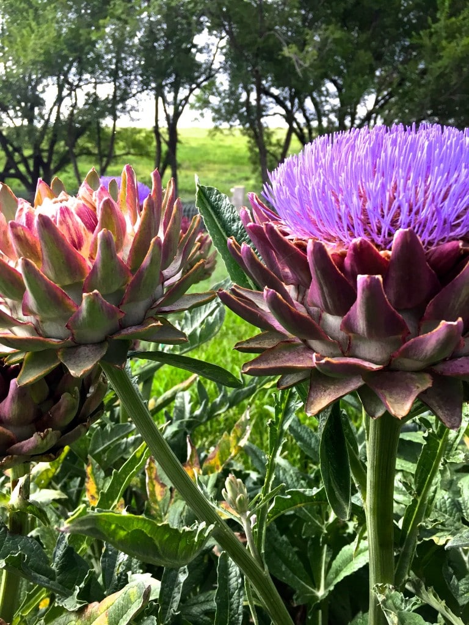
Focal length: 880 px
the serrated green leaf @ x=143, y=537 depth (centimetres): 49.4
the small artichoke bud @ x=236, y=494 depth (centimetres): 55.5
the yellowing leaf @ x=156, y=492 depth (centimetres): 66.1
